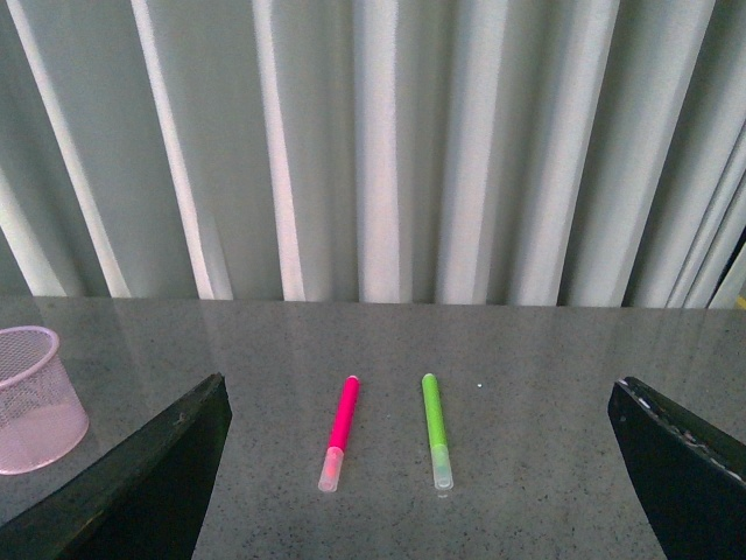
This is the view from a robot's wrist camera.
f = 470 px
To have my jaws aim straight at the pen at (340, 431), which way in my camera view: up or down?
down

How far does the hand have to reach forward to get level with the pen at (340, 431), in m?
0.230

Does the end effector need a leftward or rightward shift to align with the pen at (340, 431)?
left

